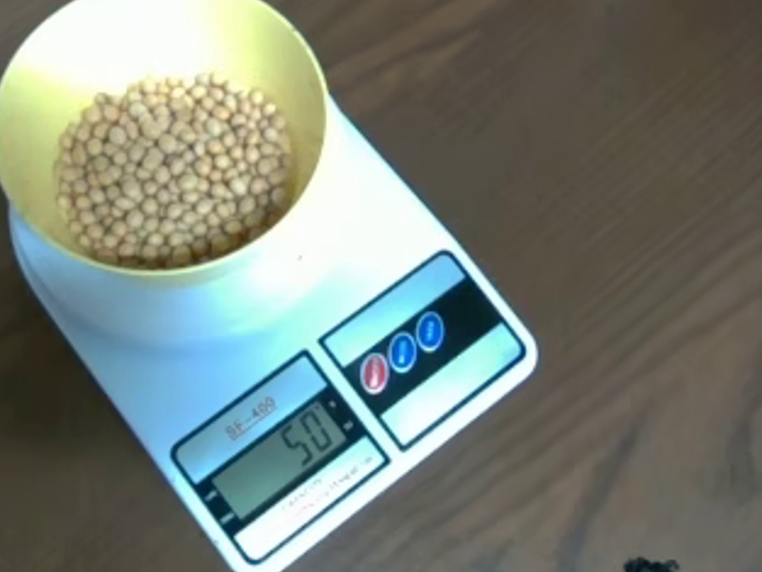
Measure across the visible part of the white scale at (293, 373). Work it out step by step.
Actual span: about 15.0 cm
Edge pixels: (123, 410), (408, 191)
Span in the image = sqrt((408 - 123)^2 + (410 - 191)^2) = 359 px
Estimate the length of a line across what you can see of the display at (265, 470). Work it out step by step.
Actual span: about 5.1 cm
Edge pixels: (226, 499), (332, 421)
Span in the image = sqrt((332 - 226)^2 + (499 - 421)^2) = 132 px
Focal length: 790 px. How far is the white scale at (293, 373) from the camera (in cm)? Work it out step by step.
Distance = focal length * actual span / span in the image = 790 * 15.0 / 359 = 33.0 cm
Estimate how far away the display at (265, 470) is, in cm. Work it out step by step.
Distance = focal length * actual span / span in the image = 790 * 5.1 / 132 = 30.5 cm
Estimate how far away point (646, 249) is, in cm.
35.0
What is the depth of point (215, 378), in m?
0.311
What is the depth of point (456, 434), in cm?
32.6
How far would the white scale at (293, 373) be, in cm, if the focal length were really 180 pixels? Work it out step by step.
Distance = focal length * actual span / span in the image = 180 * 15.0 / 359 = 7.5 cm
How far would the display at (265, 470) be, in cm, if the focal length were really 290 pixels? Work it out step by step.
Distance = focal length * actual span / span in the image = 290 * 5.1 / 132 = 11.2 cm
